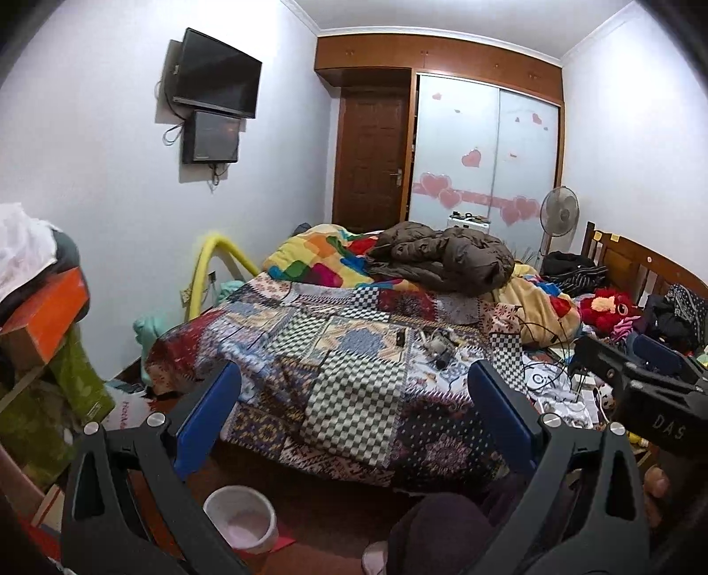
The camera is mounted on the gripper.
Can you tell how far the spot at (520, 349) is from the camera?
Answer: 2.4 ft
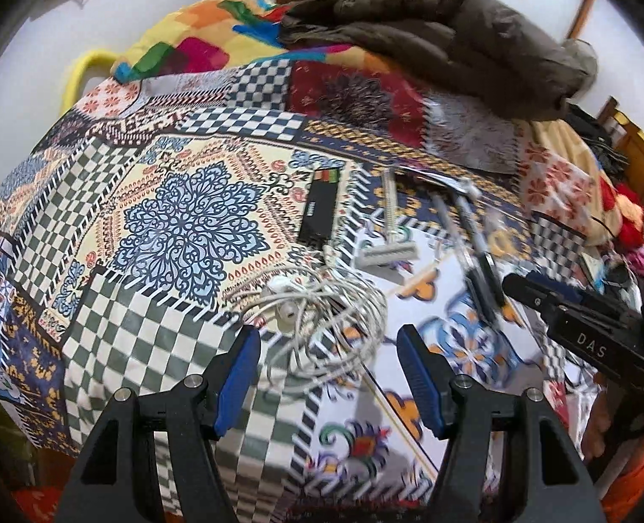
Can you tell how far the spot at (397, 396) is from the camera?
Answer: 0.5 ft
